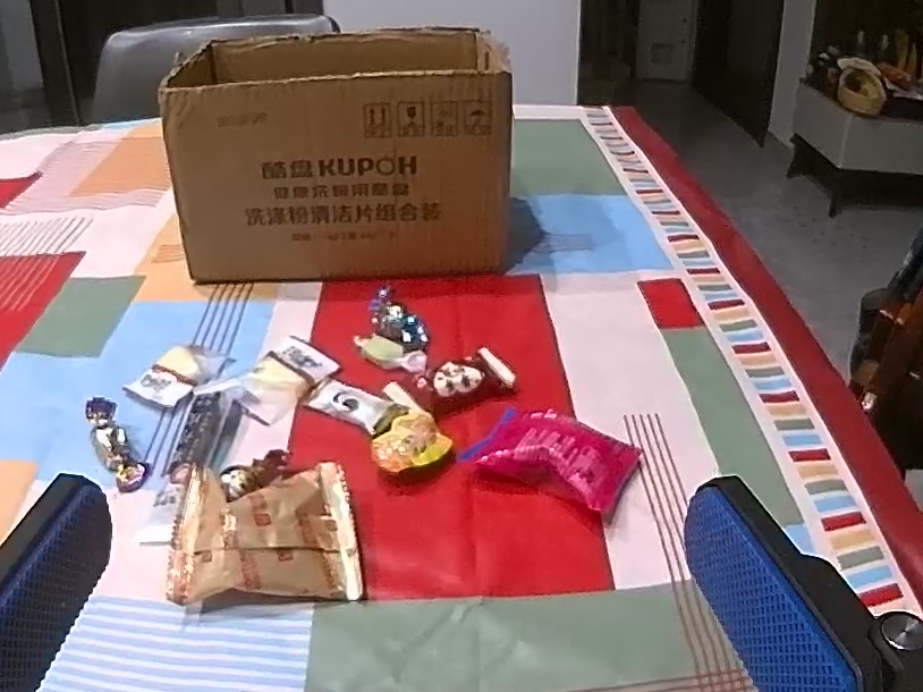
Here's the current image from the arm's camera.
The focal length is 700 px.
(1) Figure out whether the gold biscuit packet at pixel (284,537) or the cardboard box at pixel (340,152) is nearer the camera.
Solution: The gold biscuit packet is nearer the lens.
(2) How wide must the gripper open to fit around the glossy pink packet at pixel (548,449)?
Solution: About 3.7 centimeters.
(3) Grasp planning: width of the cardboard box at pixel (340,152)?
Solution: It measures about 22.9 centimeters.
